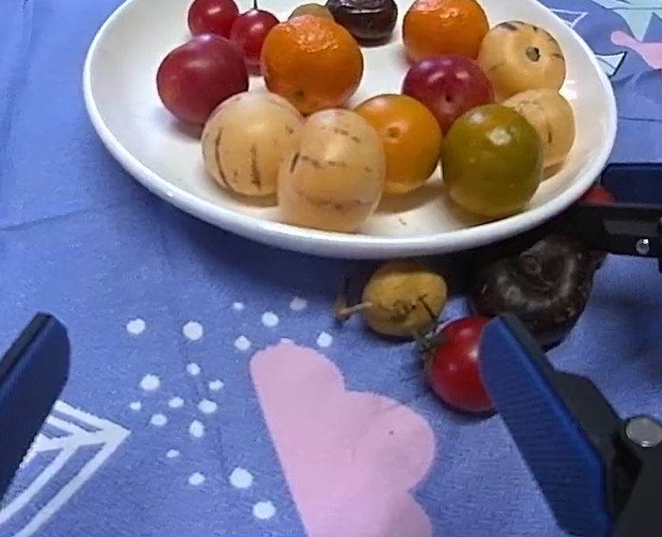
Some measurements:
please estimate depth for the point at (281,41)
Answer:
21.3 cm
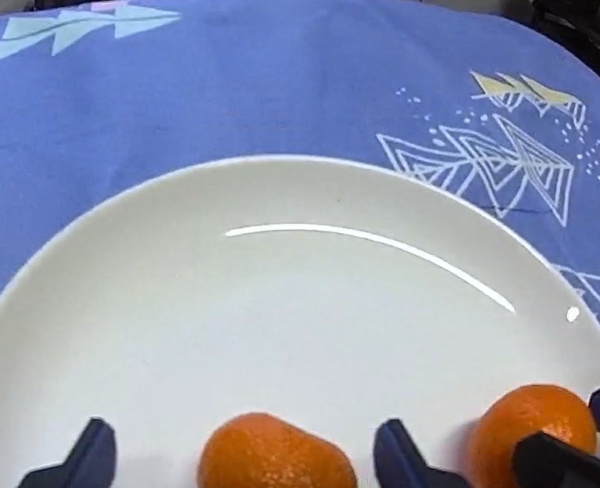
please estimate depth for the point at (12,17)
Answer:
35.5 cm
